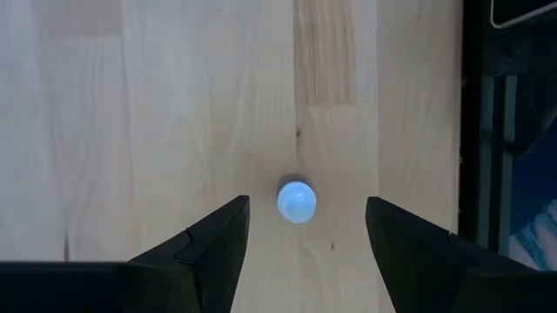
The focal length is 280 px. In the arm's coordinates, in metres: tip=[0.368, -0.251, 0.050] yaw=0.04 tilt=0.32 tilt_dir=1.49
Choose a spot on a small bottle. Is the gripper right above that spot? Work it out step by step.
Small bottle: pixel (297, 200)
Where the gripper would land: (303, 201)
Gap right in the image ≈ -0.003 m
Gap up in the image ≈ 0.000 m
Image right, in the arm's axes = (cos(yaw), sin(yaw)) = (cos(0.04), sin(0.04)) = (0.999, 0.040)
Image up, in the arm's axes = (-sin(yaw), cos(yaw)) = (-0.040, 0.999)
Move = gap right · image right + gap up · image up = -0.003 · (0.999, 0.040) + 0.000 · (-0.040, 0.999) = (-0.003, 0.000) m
Target = tip + move = (0.368, -0.251) + (-0.003, 0.000) = (0.365, -0.251) m
Length of the move = √((-0.003)² + 0.000²) = 0.003 m
Lined up (within 0.02 m)? 0.003 < 0.02, so yes
